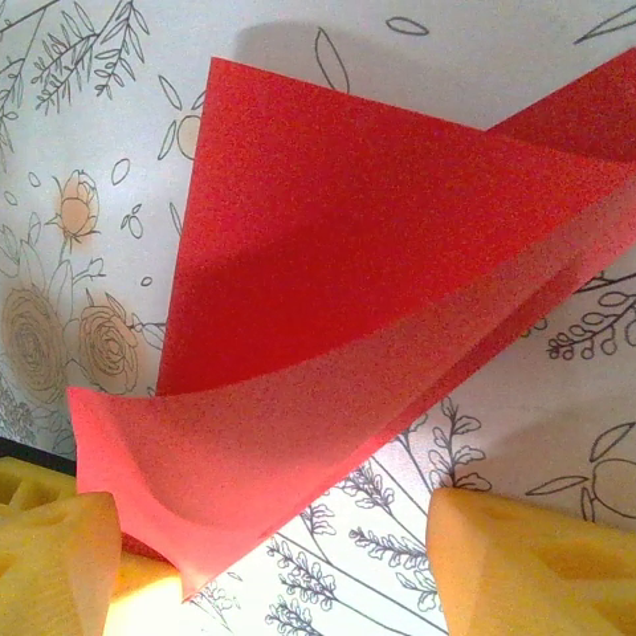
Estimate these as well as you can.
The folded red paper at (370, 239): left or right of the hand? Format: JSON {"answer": "right"}
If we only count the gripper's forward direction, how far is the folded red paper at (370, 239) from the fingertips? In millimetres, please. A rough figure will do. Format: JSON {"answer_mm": 15}
